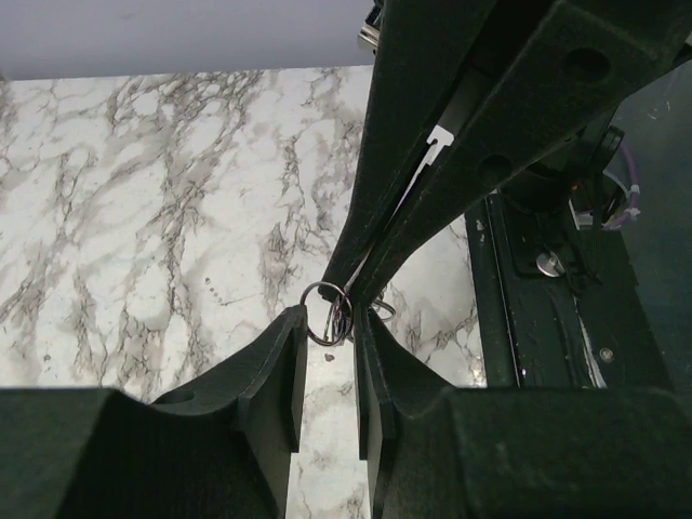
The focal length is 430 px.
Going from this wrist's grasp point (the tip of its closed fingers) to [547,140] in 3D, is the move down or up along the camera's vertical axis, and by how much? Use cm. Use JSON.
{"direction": "up", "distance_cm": 4.5}

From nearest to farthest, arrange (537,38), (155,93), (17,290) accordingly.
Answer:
(537,38) < (17,290) < (155,93)

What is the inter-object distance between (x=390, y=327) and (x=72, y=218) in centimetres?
40.1

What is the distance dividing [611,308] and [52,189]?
65.4 centimetres

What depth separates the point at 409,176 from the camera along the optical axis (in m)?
0.116

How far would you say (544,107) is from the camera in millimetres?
84

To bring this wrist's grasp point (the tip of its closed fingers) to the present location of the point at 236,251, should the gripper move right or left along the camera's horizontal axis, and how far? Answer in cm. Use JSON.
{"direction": "left", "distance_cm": 11.7}

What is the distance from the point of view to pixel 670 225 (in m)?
0.441

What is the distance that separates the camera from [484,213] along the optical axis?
0.471m

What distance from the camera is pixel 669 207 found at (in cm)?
45.4

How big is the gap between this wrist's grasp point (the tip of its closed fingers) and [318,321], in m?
0.265

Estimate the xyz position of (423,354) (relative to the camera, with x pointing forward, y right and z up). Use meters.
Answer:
(0.387, 0.067, -0.082)

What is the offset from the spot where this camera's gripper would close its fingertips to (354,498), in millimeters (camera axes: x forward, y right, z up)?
(179, 10, -164)

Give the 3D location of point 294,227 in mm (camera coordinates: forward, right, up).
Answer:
(474, -61, 41)

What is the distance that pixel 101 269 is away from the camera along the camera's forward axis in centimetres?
46.0

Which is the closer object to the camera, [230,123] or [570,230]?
[570,230]

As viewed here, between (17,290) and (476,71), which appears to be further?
(17,290)

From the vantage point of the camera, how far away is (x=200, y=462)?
2.08 inches

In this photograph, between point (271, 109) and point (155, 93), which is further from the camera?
point (155, 93)

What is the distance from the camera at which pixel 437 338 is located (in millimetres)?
394

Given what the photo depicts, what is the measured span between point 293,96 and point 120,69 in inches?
12.16

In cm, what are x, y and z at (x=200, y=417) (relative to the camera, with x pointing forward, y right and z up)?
(4.7, -1.7, -1.7)

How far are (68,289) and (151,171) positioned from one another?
17.7 centimetres

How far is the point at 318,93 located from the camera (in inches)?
23.60

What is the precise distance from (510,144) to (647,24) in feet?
0.106

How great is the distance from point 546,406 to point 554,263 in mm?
429

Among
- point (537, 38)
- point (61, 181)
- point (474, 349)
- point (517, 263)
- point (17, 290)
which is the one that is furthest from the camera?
point (61, 181)
